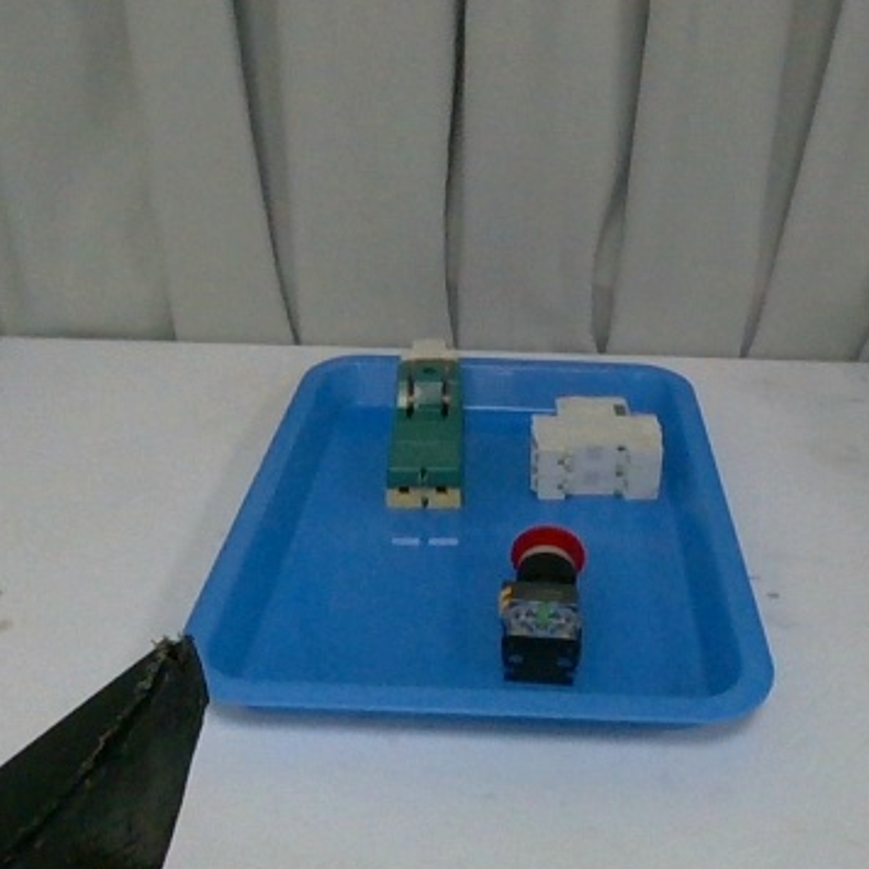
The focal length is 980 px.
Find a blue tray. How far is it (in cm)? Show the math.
Position in the image: (344, 604)
Opposite edges: (231, 528), (739, 548)
Apparent span = √((739 − 231)² + (548 − 528)²) = 508 px
True span ≈ 25.9 cm
Depth = focal length × true span ÷ apparent span = 980 × 25.9 ÷ 508 = 50.0 cm
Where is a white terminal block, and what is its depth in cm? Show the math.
Position in the image: (595, 446)
Opposite edges: (531, 447), (660, 447)
Apparent span = 660 − 531 = 129 px
True span ≈ 7.6 cm
Depth = focal length × true span ÷ apparent span = 980 × 7.6 ÷ 129 = 57.7 cm
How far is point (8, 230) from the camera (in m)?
0.69
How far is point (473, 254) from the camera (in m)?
0.69
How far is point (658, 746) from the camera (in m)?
0.43
